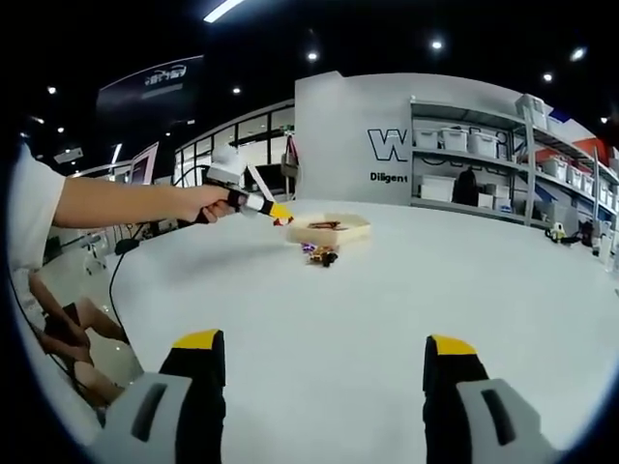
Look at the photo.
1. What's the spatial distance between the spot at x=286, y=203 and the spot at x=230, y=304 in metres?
Best guess: 0.950 m.
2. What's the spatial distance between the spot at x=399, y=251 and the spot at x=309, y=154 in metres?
Best guess: 2.645 m.
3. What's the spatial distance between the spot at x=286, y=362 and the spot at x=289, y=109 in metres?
Best guess: 3.920 m.
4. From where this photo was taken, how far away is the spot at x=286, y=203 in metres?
Around 1.134 m.
